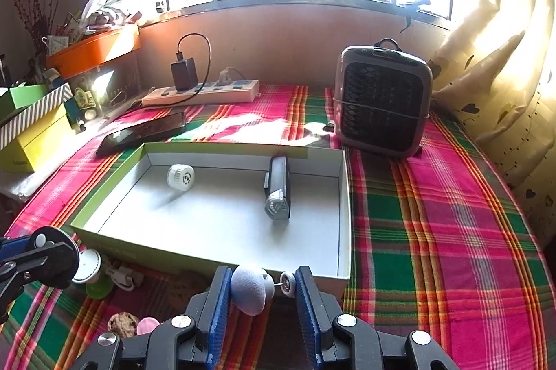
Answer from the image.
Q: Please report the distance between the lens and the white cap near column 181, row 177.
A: Around 24.9 centimeters.
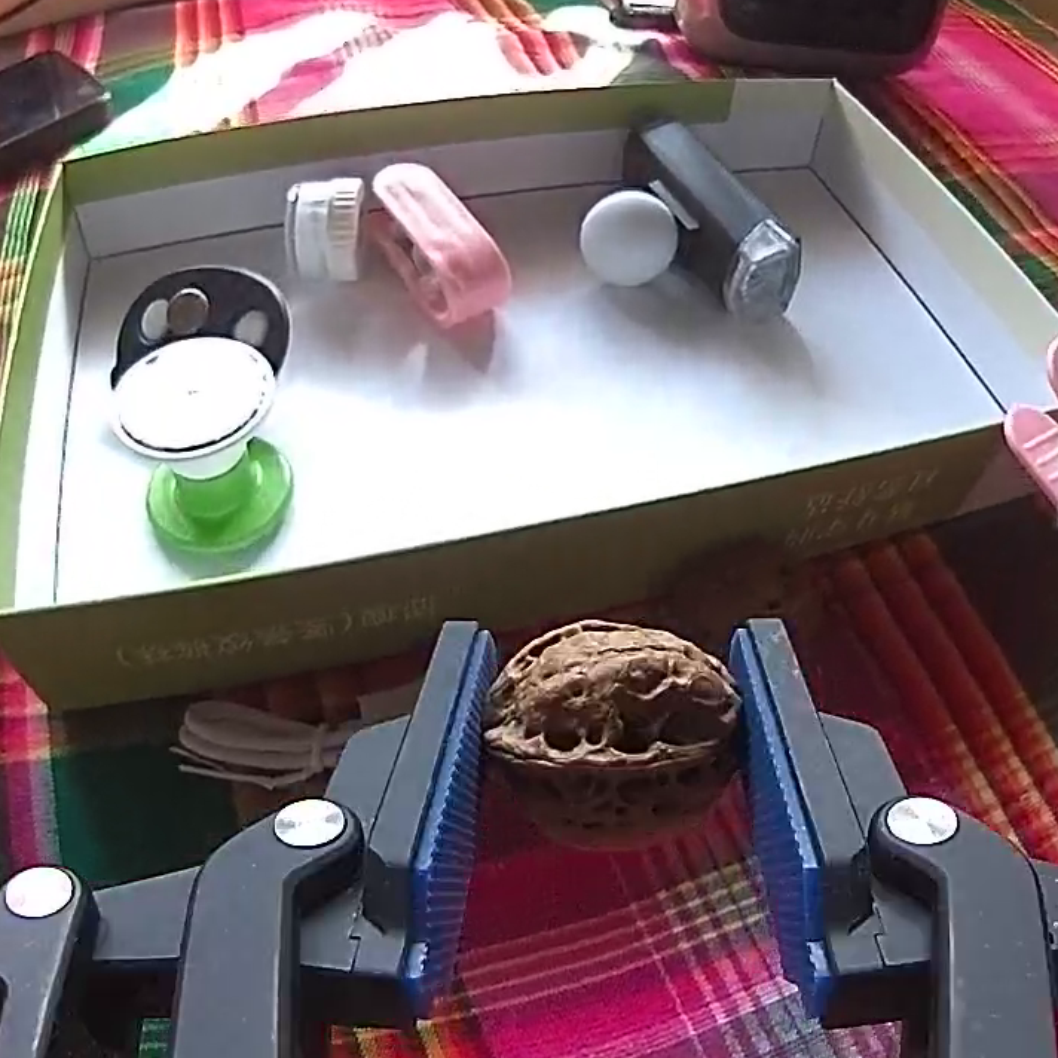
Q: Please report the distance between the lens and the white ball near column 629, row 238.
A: Around 24.0 centimeters.
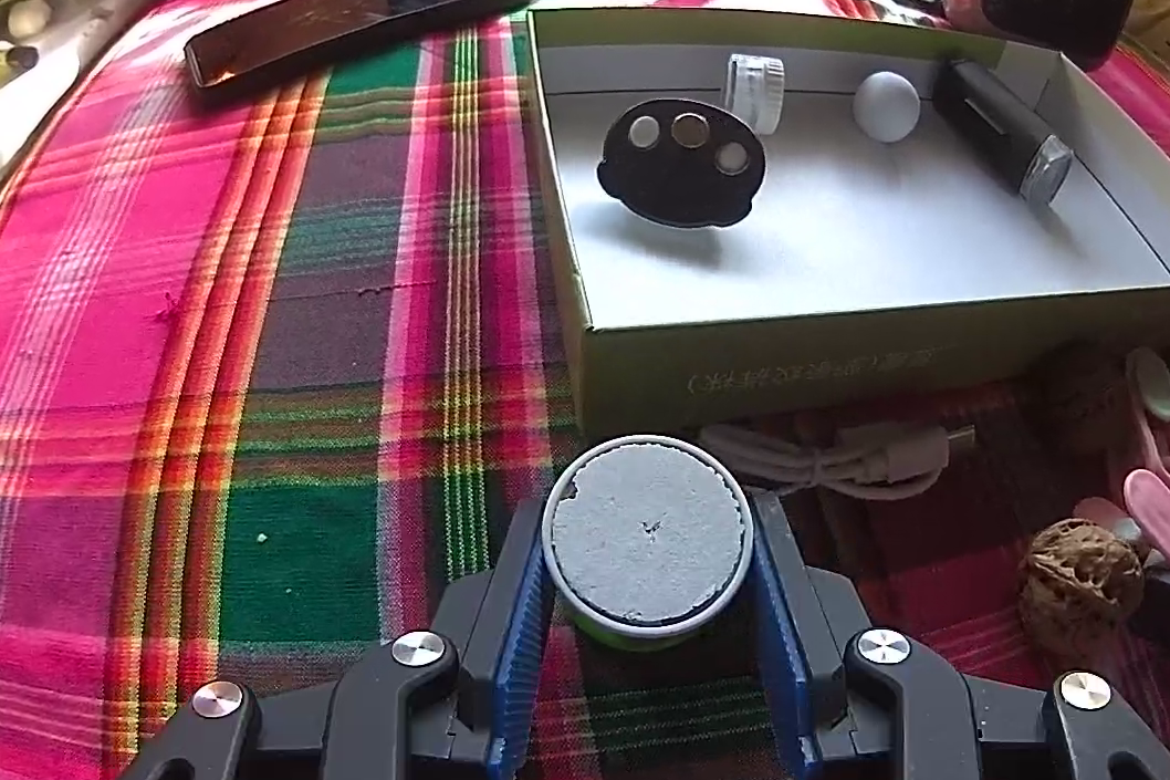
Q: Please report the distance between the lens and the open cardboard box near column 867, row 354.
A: Around 14.2 centimeters.
